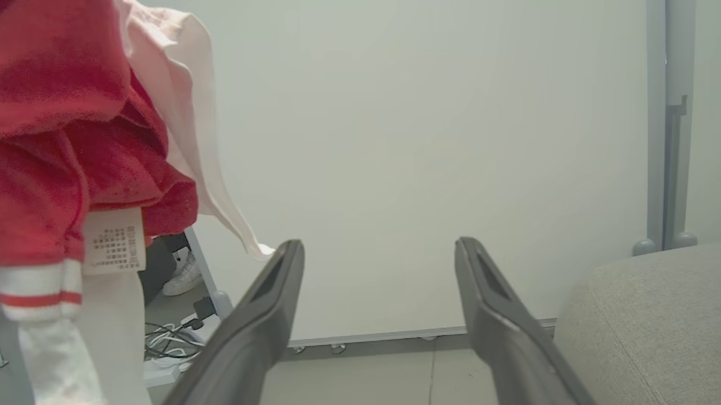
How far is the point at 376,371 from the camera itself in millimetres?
843

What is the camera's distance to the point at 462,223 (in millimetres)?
738

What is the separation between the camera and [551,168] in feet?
2.20

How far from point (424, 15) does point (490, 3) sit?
110 millimetres

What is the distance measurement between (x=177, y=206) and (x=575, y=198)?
0.70 metres

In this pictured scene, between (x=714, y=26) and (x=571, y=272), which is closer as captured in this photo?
(x=714, y=26)

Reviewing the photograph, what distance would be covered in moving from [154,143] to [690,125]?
792 mm

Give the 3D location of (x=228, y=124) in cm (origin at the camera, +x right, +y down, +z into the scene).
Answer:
(-26.0, -15.4, 74.6)

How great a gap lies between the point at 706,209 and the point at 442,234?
0.47m

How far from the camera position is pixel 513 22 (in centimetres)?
59.9

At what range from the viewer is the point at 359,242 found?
79.2cm

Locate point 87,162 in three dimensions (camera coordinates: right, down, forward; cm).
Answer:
(-10.3, -1.5, 14.3)

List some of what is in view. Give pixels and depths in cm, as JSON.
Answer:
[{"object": "hanging jersey", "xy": [18, 102], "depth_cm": 12.3}]

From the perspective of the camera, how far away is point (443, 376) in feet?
2.56

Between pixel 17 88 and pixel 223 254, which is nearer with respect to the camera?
pixel 17 88

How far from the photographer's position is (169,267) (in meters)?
1.65

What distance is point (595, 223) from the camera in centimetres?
69.0

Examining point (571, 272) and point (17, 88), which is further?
point (571, 272)
